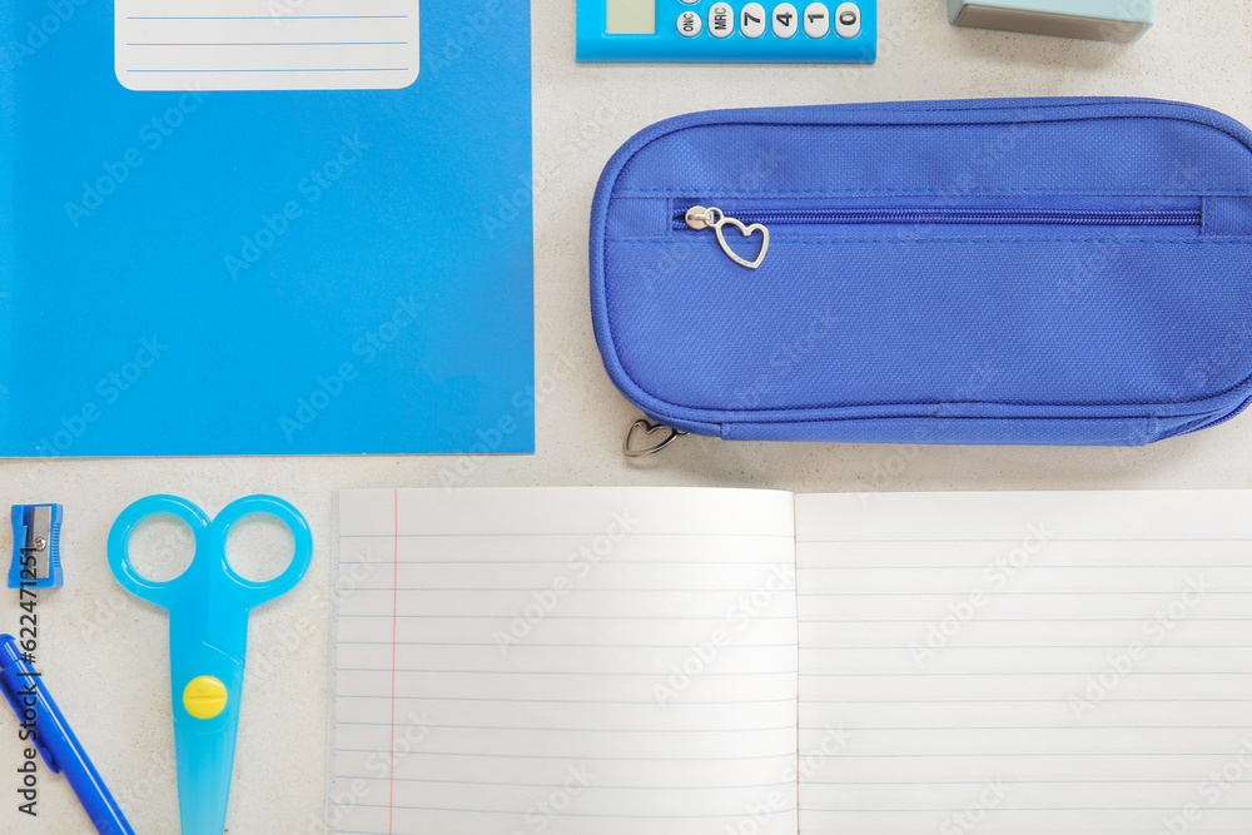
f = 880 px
**the depth at the heart-shaped zipper charm at 719,228? Report lengths in inches. Don't use digits.**
ten inches

**What's the depth to the blue pencil sharpener? Report lengths in inches. Don't use digits.**
eleven inches

**How far from the camera would you say the pencil case zipper at 927,218 is? Report lengths in inches. Don't use digits.**
ten inches

**From the viewpoint of this shot, is the surface at 104,592 under 20 inches away?**
yes

**Work out how far the surface at 990,675 is from the camera's viewpoint. Report lengths in inches. Don't use digits.**
eleven inches

**Tell me the distance from the viewpoint to the surface at 1084,202. Report lengths in inches. Don't use digits.**
ten inches

**Compute the depth of the surface at 189,178 in camera coordinates. Report lengths in inches. Don't use digits.**
eleven inches

